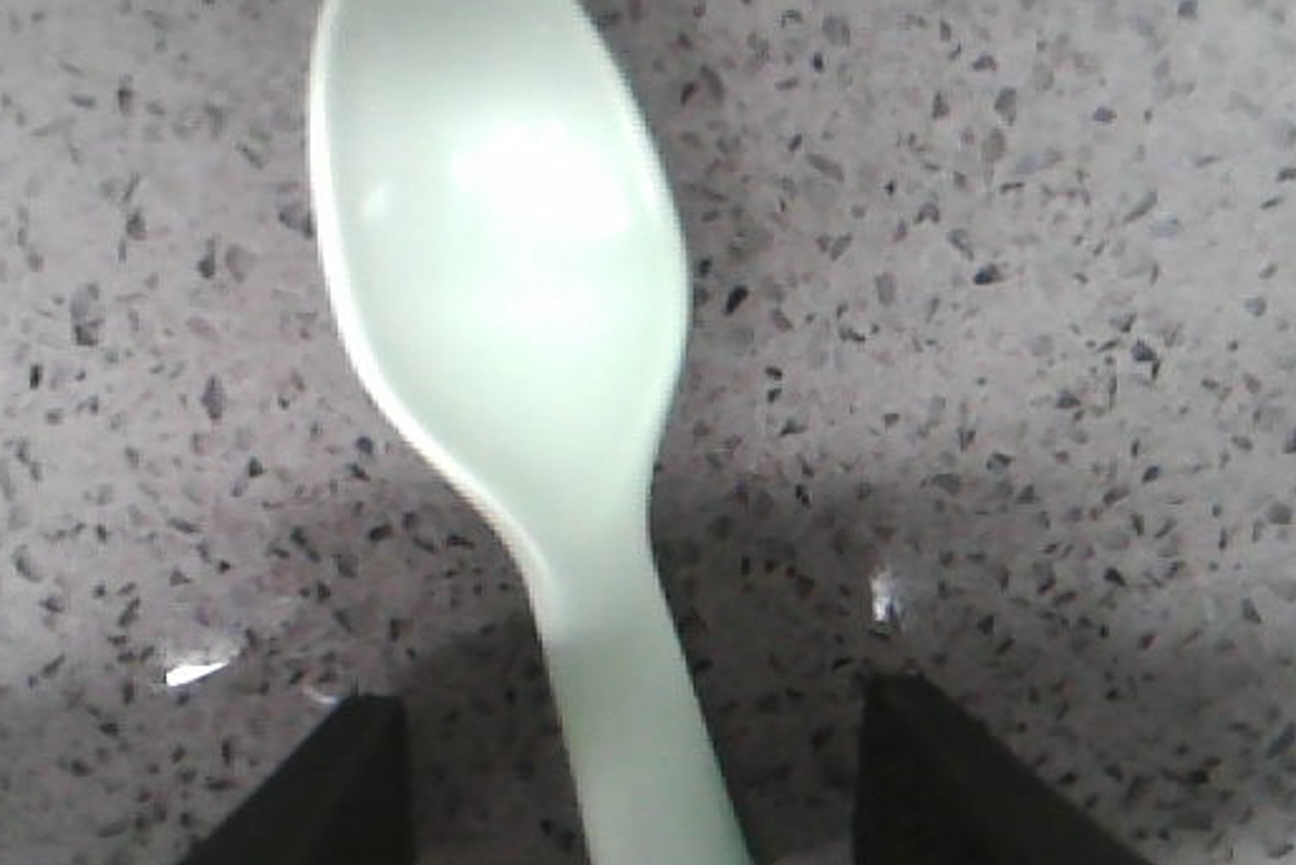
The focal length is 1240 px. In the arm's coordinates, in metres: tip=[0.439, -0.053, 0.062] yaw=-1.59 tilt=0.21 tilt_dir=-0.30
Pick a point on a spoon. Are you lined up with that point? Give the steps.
Spoon: at (497, 230)
Going straight down, the gripper lands at: (632, 770)
Error right in the picture ≈ -0.013 m
Error up in the picture ≈ 0.051 m
Picture right, in the arm's axes = (cos(yaw), sin(yaw)) = (cos(-1.59), sin(-1.59)) = (-0.019, -1.000)
Picture up, in the arm's axes = (-sin(yaw), cos(yaw)) = (1.000, -0.019)
Move = error right · picture right + error up · picture up = -0.013 · (-0.019, -1.000) + 0.051 · (1.000, -0.019) = (0.051, 0.012) m
Goal = tip + move = (0.439, -0.053) + (0.051, 0.012) = (0.490, -0.041) m
Distance to move = √(0.051² + 0.012²) = 0.052 m
Lined up (within 0.02 m)? 0.052 ≥ 0.02, so no
